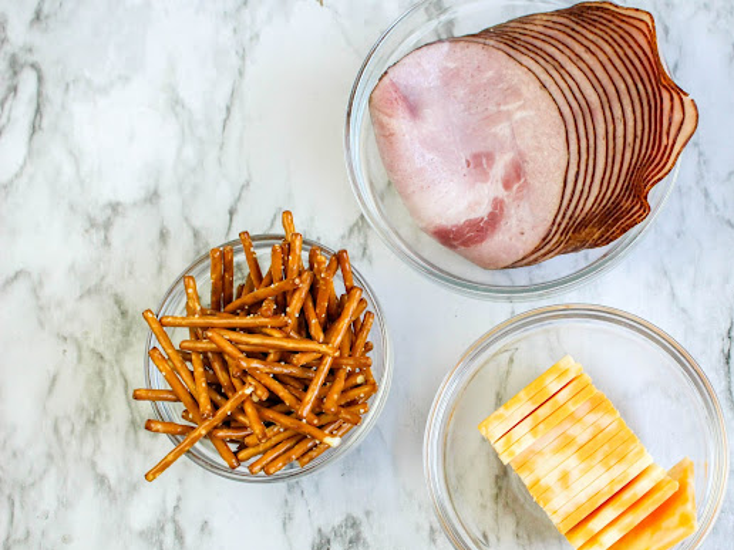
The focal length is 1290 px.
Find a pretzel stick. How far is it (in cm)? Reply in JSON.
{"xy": [276, 343], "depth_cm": 49.7}
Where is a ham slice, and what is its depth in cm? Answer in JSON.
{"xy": [472, 148], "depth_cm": 53.4}
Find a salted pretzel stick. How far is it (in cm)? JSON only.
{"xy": [327, 360], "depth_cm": 50.0}
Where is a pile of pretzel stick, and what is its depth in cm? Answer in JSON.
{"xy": [266, 360], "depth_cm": 50.5}
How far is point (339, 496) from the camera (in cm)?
57.9
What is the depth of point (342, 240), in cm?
58.5
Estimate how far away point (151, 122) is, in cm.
59.0
